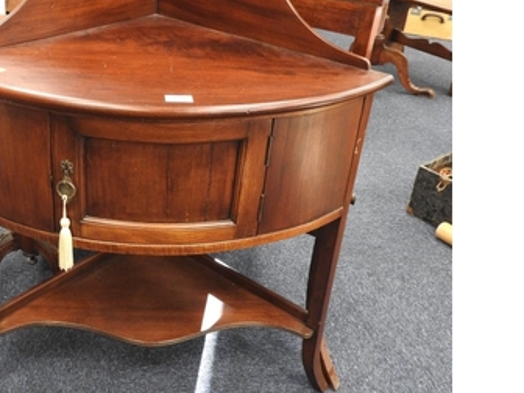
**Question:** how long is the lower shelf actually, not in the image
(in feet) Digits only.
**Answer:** 1.9

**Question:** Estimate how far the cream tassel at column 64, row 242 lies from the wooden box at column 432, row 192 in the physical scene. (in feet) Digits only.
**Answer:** 3.8

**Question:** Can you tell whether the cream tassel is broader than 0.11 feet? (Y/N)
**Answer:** N

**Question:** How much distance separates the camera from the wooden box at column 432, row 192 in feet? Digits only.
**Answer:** 6.0

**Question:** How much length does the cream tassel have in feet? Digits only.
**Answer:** 0.4

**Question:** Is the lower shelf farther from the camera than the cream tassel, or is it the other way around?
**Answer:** lower shelf

